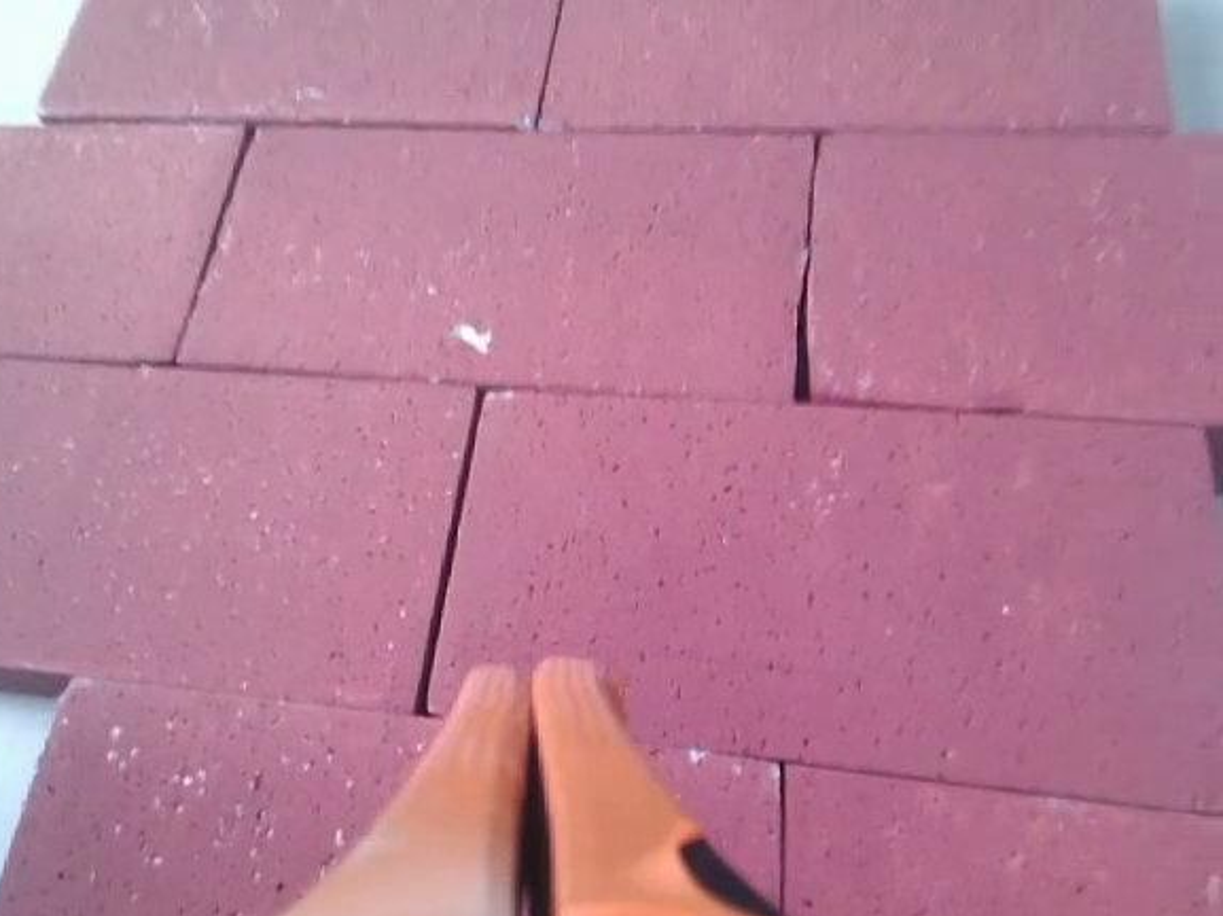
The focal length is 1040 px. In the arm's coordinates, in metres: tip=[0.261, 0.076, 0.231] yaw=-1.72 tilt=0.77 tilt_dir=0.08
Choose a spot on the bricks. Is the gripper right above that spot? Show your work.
Bricks: pixel (800, 565)
Where the gripper would land: (669, 839)
Error right in the picture ≈ 0.043 m
Error up in the picture ≈ 0.082 m
Picture right, in the arm's axes = (cos(yaw), sin(yaw)) = (cos(-1.72), sin(-1.72)) = (-0.149, -0.989)
Picture up, in the arm's axes = (-sin(yaw), cos(yaw)) = (0.989, -0.149)
Move = error right × picture right + error up × picture up = 0.043 × (-0.149, -0.989) + 0.082 × (0.989, -0.149) = (0.075, -0.055) m
New position = tip + move = (0.261, 0.076) + (0.075, -0.055) = (0.336, 0.021) m
Length of the move = √(0.075² + (-0.055)²) = 0.093 m
Lined up (within 0.02 m)? 0.093 ≥ 0.02, so no
